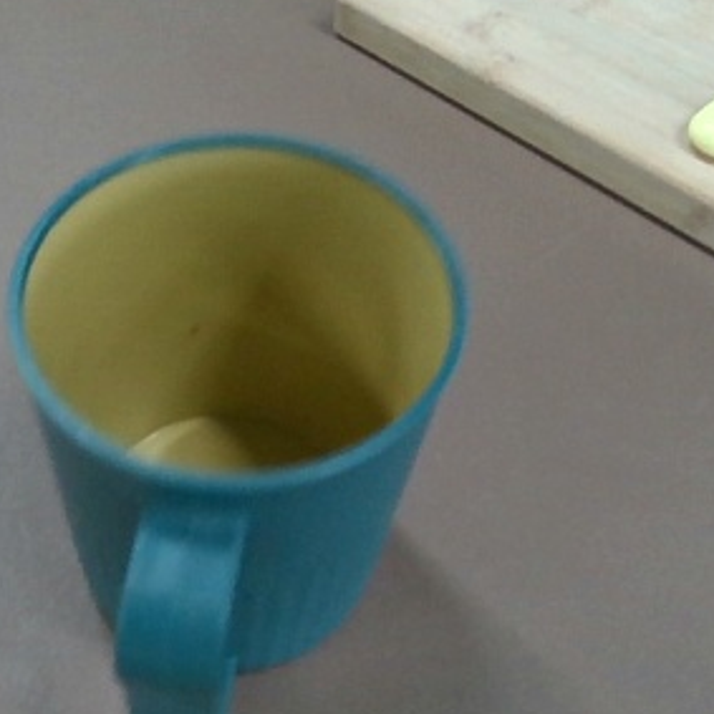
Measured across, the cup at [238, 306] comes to 7.1 centimetres.
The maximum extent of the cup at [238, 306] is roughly 11.2 centimetres.
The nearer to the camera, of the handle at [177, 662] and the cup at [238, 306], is the handle.
